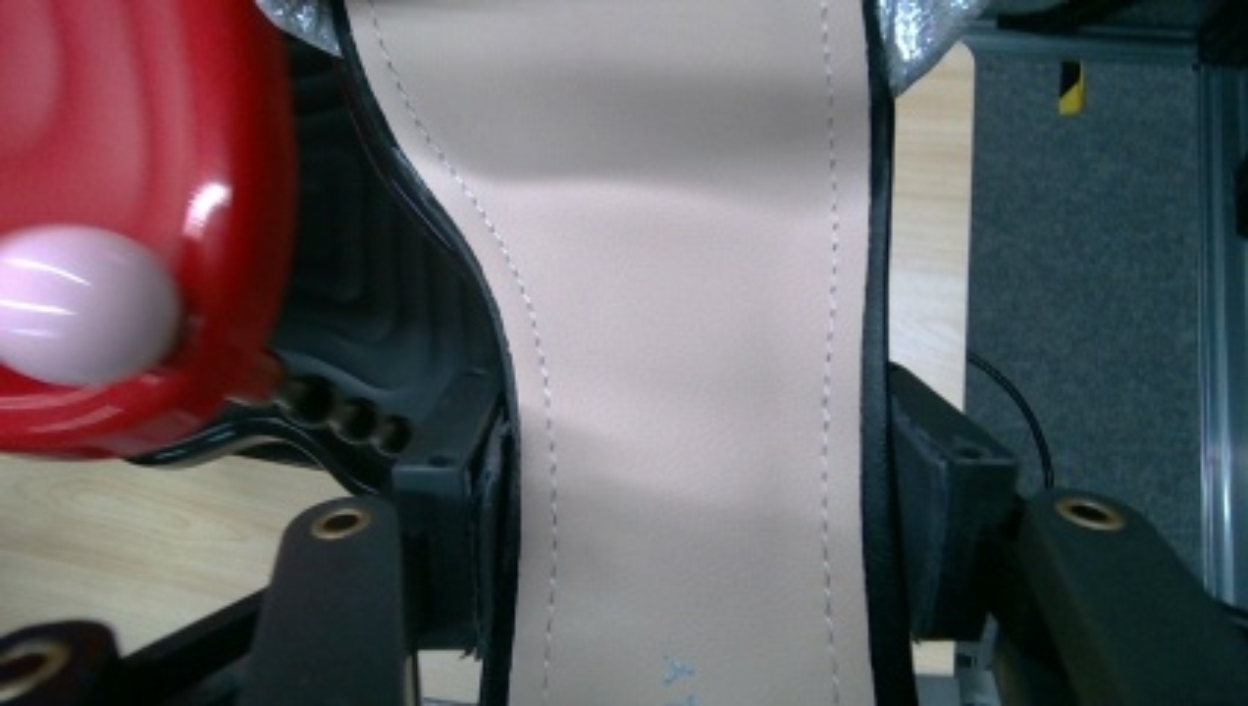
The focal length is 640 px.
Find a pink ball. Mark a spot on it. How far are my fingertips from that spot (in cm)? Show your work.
Where the fingertips would meet: at (673, 390), depth ≈ 11.2 cm
Pink ball: at (75, 316), depth ≈ 11.5 cm
Forward = object depth - fingertip depth = 11.5 - 11.2 = 0.3 cm
Right of the fingertips ≈ -10.8 cm
Down from the fingertips ≈ -1.3 cm
Total distance = √(forward² + right² + down²) = √(0.3² + (-10.8)² + (-1.3)²) = 10.9 cm
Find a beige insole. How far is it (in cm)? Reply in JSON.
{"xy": [678, 222], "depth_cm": 7.5}
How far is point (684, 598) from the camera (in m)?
0.074
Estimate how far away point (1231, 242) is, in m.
1.005
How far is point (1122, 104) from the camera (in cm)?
110.3
